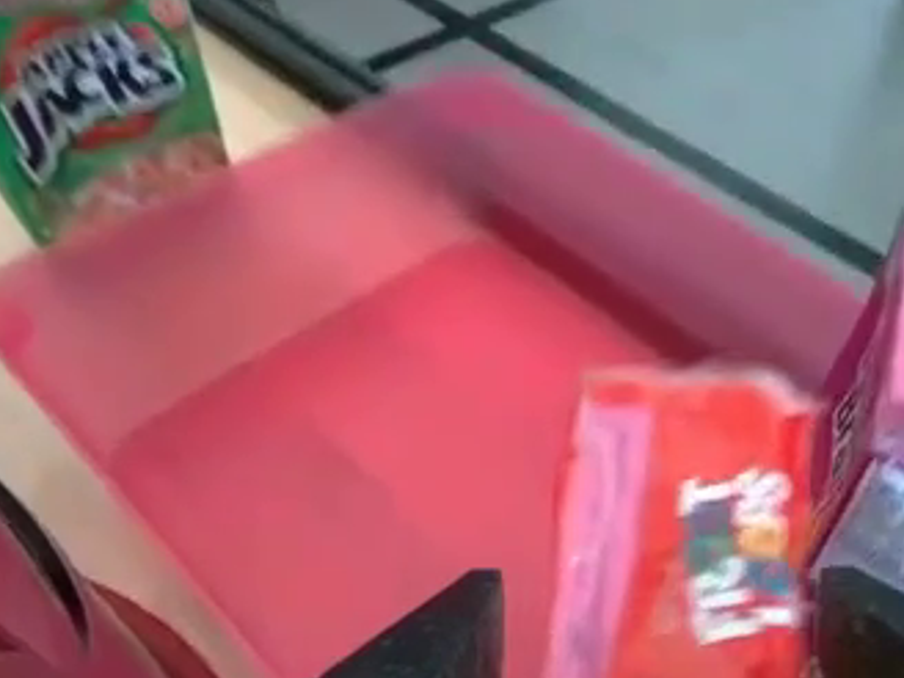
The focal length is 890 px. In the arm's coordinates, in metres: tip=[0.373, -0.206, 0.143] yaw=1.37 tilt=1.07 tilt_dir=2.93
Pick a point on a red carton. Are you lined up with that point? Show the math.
Red carton: pixel (671, 638)
Going straight down, the gripper lands at: (647, 665)
Offset right in the image: about 0.003 m
Offset up in the image: about 0.004 m
Image right, in the arm's axes = (cos(yaw), sin(yaw)) = (cos(1.37), sin(1.37)) = (0.199, 0.980)
Image up, in the arm's axes = (-sin(yaw), cos(yaw)) = (-0.980, 0.199)
Move = offset right * image right + offset up * image up = 0.003 * (0.199, 0.980) + 0.004 * (-0.980, 0.199) = (-0.003, 0.004) m
Goal = tip + move = (0.373, -0.206) + (-0.003, 0.004) = (0.370, -0.202) m
Length of the move = sqrt((-0.003)^2 + 0.004^2) = 0.005 m
Lined up (within 0.02 m)? 0.005 < 0.02, so yes
